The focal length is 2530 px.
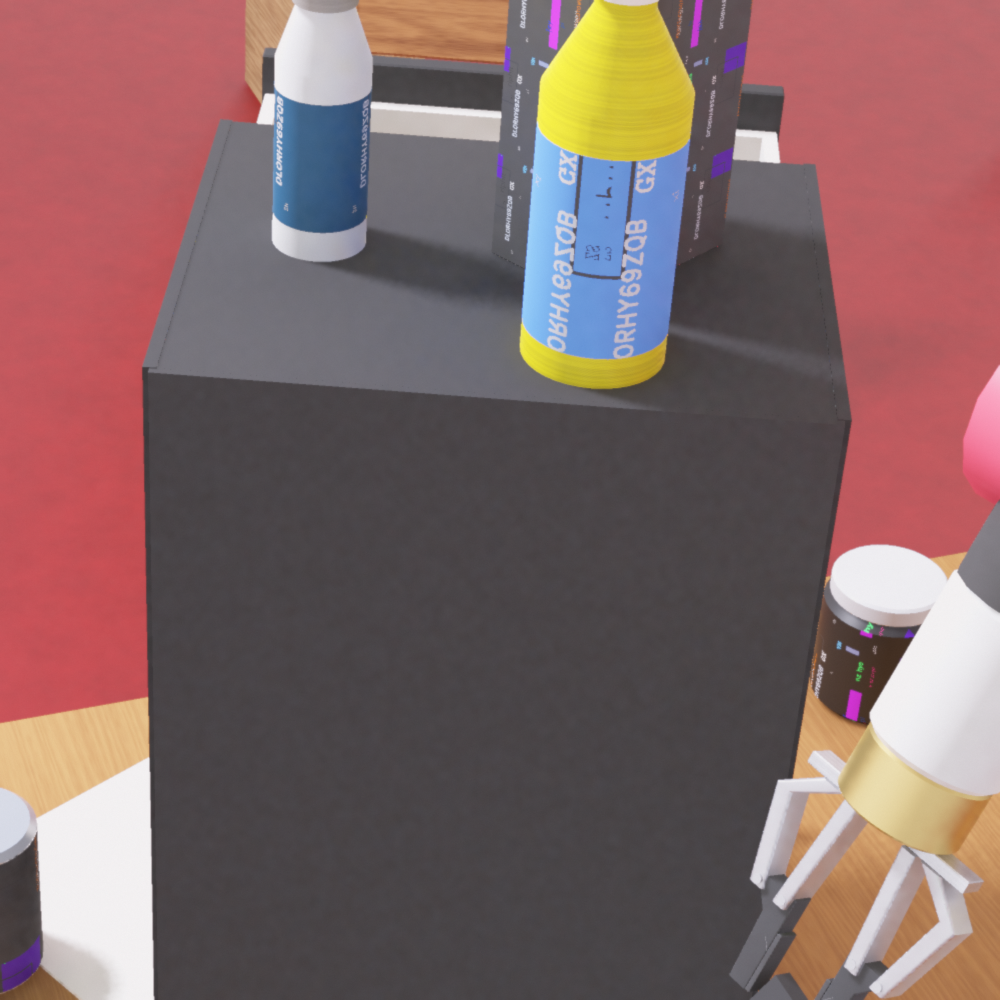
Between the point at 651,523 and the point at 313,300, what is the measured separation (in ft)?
0.609

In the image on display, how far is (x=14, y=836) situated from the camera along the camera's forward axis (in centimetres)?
147.0

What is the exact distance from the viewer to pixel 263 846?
1239 millimetres

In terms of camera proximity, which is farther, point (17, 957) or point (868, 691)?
point (868, 691)

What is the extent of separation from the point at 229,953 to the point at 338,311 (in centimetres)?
34.8

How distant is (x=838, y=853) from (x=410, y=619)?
8.86 inches

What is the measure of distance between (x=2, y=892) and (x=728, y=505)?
0.571 metres

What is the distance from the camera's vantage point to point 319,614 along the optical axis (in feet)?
3.805

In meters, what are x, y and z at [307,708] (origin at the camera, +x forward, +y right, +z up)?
(1.190, -0.091, -0.098)

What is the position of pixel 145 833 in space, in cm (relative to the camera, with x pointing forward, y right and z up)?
(164.3, -23.1, -21.7)

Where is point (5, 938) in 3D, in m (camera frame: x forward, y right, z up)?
(1.488, -0.291, -0.258)

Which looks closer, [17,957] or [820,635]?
[17,957]

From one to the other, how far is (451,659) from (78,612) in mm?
2090

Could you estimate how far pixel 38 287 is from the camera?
3.883 m

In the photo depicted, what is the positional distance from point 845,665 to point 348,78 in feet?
2.507

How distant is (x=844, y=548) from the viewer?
3426mm

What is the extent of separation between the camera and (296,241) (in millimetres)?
1182

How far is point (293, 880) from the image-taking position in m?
1.250

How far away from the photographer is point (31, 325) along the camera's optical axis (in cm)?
378.6

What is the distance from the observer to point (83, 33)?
15.385ft
